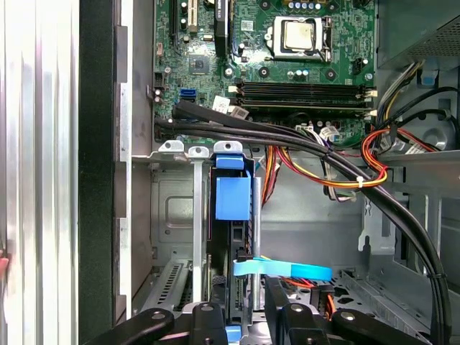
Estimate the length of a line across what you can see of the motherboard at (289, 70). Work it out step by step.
Physical span ≈ 24.5 cm
Edge pixels: (154, 70), (374, 70)
Span in the image = 374 - 154 = 220 px
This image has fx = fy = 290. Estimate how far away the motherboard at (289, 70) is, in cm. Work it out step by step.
Distance = focal length * physical span / span in the image = 290 * 24.5 / 220 = 32.3 cm
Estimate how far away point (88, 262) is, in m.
0.154
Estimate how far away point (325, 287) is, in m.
0.195
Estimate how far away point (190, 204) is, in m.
0.325
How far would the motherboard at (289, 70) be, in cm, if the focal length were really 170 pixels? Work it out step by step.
Distance = focal length * physical span / span in the image = 170 * 24.5 / 220 = 18.9 cm
